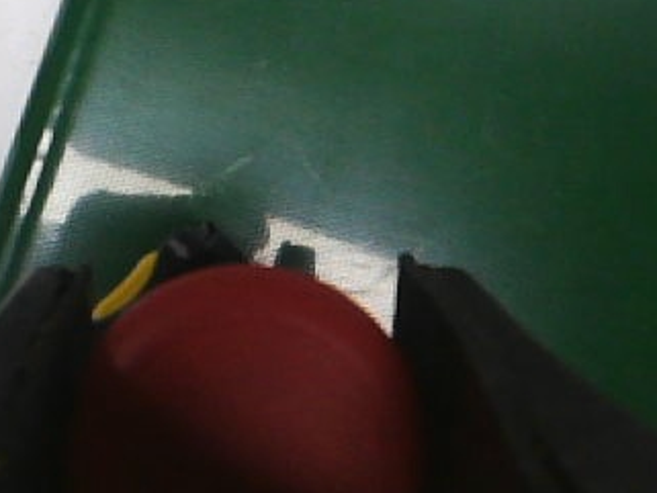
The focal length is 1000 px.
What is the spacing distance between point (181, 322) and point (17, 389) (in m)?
0.022

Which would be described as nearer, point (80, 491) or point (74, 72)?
point (80, 491)

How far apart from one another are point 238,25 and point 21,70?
0.287 feet

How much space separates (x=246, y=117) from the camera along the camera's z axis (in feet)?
0.620

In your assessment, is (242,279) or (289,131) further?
(289,131)

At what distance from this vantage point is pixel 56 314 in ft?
0.354

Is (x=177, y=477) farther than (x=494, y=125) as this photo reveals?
No

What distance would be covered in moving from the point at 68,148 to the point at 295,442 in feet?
0.318

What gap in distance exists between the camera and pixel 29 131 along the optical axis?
186 millimetres

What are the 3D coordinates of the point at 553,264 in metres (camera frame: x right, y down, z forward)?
(0.042, 0.003, 0.197)

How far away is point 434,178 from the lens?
0.637 feet

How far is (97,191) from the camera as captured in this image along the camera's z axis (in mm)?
185

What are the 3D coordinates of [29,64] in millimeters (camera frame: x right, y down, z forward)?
(-77, -46, 250)

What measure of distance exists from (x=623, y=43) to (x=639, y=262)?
4.2 centimetres

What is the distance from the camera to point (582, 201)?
0.650 feet

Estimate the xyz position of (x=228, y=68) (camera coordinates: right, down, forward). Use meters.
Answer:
(-0.019, -0.034, 0.188)

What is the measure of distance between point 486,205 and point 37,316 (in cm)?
10.9

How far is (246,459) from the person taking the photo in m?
0.107

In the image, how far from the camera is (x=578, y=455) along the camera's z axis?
8.4 cm

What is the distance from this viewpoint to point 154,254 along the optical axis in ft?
0.606

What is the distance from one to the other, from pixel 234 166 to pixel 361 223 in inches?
1.04
